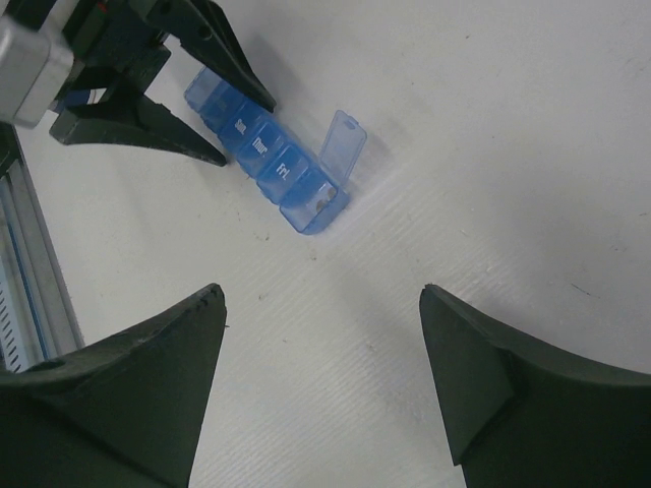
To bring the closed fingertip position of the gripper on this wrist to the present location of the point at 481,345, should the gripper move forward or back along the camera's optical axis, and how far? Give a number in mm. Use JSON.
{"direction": "back", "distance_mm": 56}

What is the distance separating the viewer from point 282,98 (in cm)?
30.7

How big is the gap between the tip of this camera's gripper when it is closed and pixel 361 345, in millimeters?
110

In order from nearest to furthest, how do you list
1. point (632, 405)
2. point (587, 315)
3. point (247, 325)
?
point (632, 405), point (587, 315), point (247, 325)

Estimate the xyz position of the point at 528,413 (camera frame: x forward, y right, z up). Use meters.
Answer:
(0.072, 0.037, -0.031)

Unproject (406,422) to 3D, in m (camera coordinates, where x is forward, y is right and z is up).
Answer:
(0.228, 0.046, -0.102)

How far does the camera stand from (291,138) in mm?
271

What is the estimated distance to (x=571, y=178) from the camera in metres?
0.210

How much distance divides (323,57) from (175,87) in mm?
155

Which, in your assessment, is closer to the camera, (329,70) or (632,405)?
(632,405)

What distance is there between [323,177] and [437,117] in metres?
0.081

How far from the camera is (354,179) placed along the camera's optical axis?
268 millimetres

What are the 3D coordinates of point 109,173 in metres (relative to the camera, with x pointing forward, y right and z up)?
(0.390, -0.216, 0.073)

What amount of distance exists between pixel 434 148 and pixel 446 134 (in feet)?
0.035

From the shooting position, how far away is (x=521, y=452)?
0.075 m

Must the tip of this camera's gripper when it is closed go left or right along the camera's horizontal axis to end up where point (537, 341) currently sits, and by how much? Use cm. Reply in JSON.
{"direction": "right", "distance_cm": 5.1}

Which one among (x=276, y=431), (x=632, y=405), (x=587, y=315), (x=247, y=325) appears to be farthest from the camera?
(x=247, y=325)

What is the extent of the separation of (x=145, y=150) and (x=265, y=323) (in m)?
0.213

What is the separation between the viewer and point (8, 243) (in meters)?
0.461

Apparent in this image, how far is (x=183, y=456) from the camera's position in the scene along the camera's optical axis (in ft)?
0.352

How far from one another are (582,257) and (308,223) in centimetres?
15.5

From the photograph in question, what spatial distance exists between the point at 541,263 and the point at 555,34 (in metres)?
0.133

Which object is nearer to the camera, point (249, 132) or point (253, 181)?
point (249, 132)

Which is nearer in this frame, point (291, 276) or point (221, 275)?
point (291, 276)

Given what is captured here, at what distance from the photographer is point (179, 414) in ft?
0.338

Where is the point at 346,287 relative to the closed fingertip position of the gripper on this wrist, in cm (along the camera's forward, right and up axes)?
(10.9, 1.4, -0.9)

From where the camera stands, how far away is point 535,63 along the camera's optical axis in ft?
0.746
